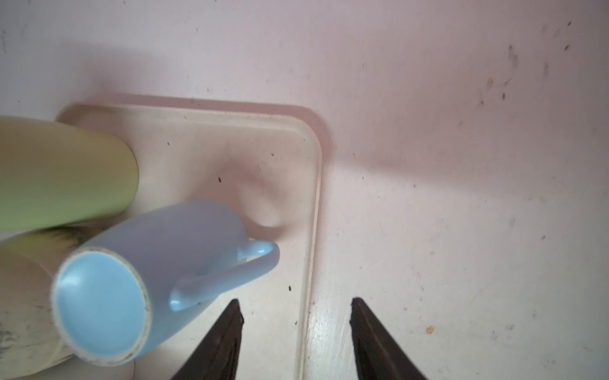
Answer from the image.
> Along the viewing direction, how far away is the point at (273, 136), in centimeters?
19.5 cm
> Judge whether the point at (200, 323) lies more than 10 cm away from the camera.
yep
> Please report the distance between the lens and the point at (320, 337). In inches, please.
7.8 in
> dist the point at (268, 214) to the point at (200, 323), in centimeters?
12.5 cm
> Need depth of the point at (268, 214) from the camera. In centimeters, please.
19.8 cm
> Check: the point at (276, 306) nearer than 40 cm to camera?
yep
